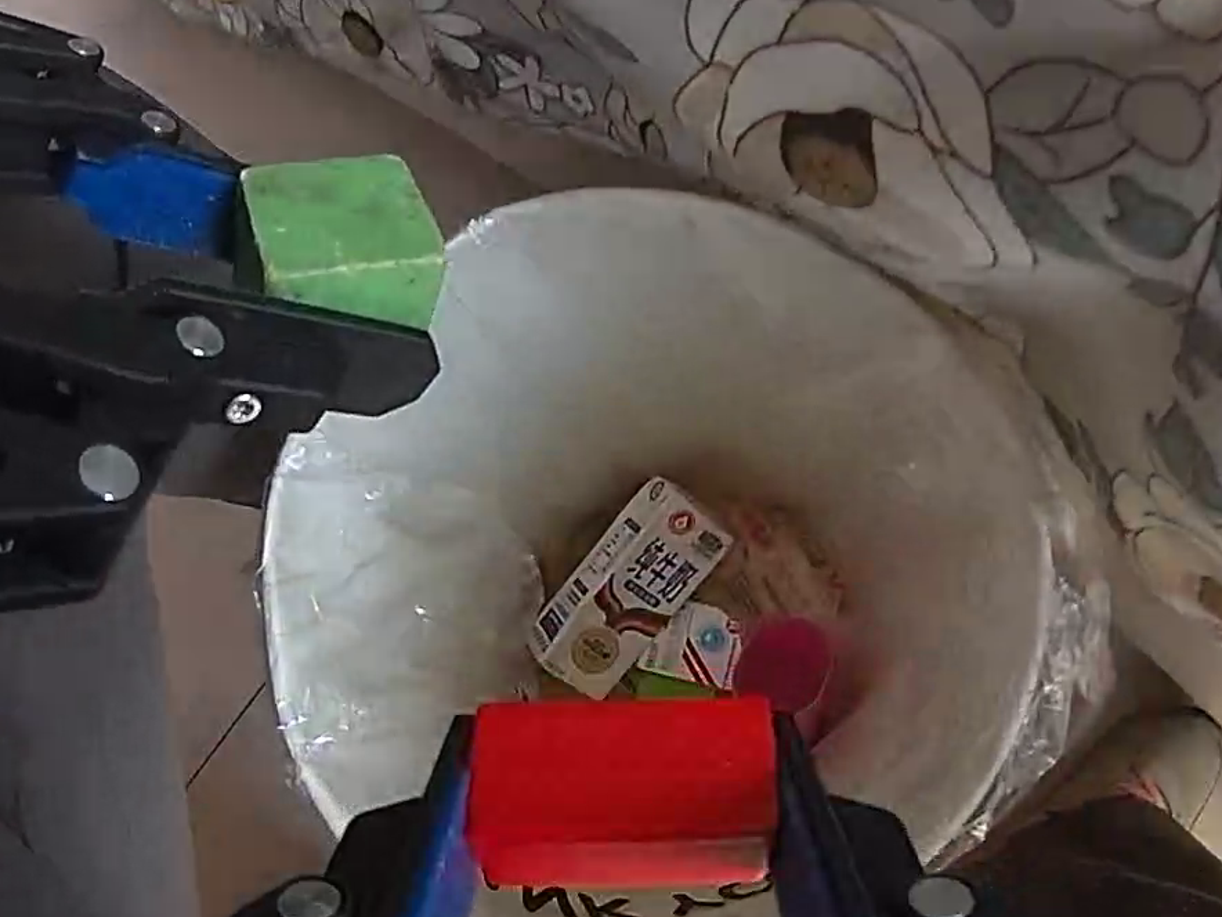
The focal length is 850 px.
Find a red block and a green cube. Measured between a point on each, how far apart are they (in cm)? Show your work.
Red block: at (657, 789), depth: about 10.2 cm
Green cube: at (350, 239), depth: about 11.8 cm
Difference across the image: about 8.8 cm
Depth difference = 11.8 - 10.2 = 1.6 cm
Distance = sqrt(difference across the image^2 + depth difference^2) = sqrt(8.8^2 + 1.6^2) = 8.9 cm
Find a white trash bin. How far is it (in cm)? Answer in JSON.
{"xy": [618, 339], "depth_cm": 35.0}
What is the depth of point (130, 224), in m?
0.118
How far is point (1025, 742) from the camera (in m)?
0.208
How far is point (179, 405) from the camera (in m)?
0.092
